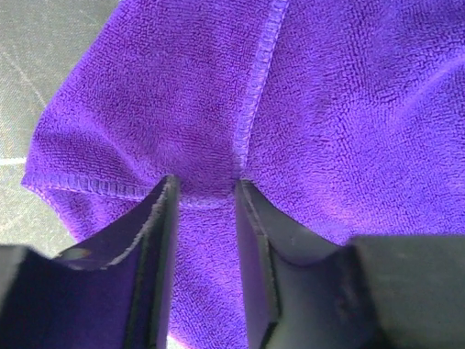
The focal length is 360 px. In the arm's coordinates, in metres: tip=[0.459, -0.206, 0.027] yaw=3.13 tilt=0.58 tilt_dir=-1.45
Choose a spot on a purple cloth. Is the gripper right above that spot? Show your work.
Purple cloth: at (318, 60)
Going straight down, the gripper lands at: (206, 186)
Error right in the picture ≈ 0.041 m
Error up in the picture ≈ 0.051 m
Picture right, in the arm's axes = (cos(yaw), sin(yaw)) = (cos(3.13), sin(3.13)) = (-1.000, 0.012)
Picture up, in the arm's axes = (-sin(yaw), cos(yaw)) = (-0.012, -1.000)
Move = error right * picture right + error up * picture up = 0.041 * (-1.000, 0.012) + 0.051 * (-0.012, -1.000) = (-0.042, -0.051) m
Target = tip + move = (0.459, -0.206) + (-0.042, -0.051) = (0.417, -0.257) m
Length of the move = sqrt((-0.042)^2 + (-0.051)^2) = 0.066 m
Lined up (within 0.02 m)? 0.066 >= 0.02, so no
